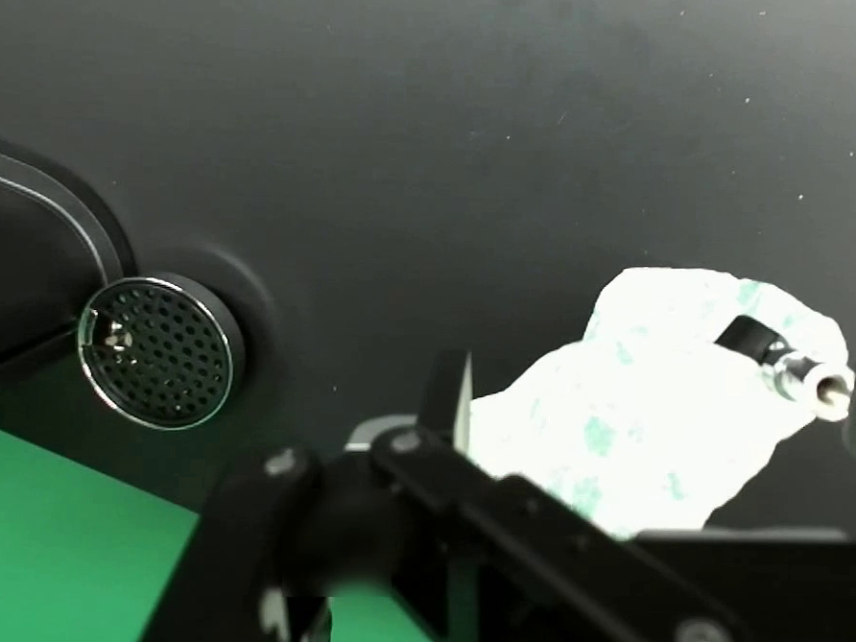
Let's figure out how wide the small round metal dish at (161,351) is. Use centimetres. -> Roughly 9.3 cm.
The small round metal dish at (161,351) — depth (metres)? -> Roughly 0.394 m from the viewpoint.
